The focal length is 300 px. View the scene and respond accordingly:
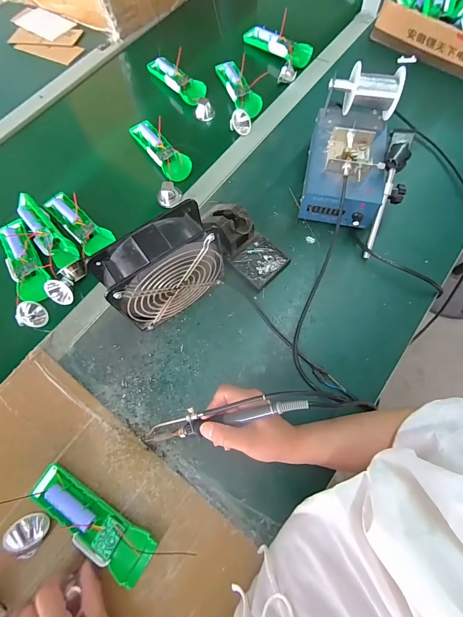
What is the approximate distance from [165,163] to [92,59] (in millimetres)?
361

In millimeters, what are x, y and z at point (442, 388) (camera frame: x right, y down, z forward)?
(724, 275, 1023)

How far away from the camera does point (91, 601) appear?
285 mm

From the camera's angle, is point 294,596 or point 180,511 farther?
point 180,511

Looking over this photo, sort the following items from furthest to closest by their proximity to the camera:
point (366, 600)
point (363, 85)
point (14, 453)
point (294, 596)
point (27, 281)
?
point (27, 281)
point (363, 85)
point (14, 453)
point (294, 596)
point (366, 600)

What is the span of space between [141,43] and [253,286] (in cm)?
69.0

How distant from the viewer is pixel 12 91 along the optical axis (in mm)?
743

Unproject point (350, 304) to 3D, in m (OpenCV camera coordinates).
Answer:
(0.181, -0.007, 0.451)

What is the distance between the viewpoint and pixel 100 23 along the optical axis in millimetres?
639

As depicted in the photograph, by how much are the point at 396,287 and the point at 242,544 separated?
0.401 m

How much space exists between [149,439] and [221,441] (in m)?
0.112

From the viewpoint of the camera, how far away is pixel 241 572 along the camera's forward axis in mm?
321

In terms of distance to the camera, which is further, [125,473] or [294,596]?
[125,473]

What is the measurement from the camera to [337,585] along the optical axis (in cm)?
21.1

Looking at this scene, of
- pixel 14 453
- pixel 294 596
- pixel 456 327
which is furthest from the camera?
pixel 456 327

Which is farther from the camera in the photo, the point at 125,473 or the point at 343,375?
the point at 343,375

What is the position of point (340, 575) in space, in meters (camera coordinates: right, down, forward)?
(0.079, 0.192, 0.214)

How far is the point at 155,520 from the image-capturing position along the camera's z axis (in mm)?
343

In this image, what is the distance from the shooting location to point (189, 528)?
0.341 meters

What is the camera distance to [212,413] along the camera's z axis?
0.335 metres

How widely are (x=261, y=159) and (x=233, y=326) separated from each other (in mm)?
375

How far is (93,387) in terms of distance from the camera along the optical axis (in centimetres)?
40.9

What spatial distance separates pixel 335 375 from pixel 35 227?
51.4 centimetres
